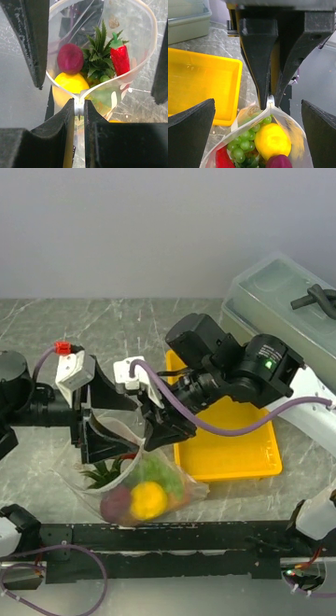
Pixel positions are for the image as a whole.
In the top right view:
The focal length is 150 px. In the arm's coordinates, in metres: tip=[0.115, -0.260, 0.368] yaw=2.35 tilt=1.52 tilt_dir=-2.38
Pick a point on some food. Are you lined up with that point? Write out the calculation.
Food: pixel (273, 140)
Going straight down, the gripper lands at: (240, 144)
Error right in the image ~ 0.055 m
Error up in the image ~ 0.005 m
Image right, in the arm's axes = (cos(yaw), sin(yaw)) = (cos(2.35), sin(2.35)) = (-0.703, 0.711)
Image up, in the arm's axes = (-sin(yaw), cos(yaw)) = (-0.711, -0.703)
Move = error right * image right + error up * image up = 0.055 * (-0.703, 0.711) + 0.005 * (-0.711, -0.703) = (-0.042, 0.036) m
Goal = tip + move = (0.115, -0.260) + (-0.042, 0.036) = (0.073, -0.224) m
Distance to move = sqrt((-0.042)**2 + 0.036**2) = 0.055 m
Lined up (within 0.02 m)? 0.055 >= 0.02, so no
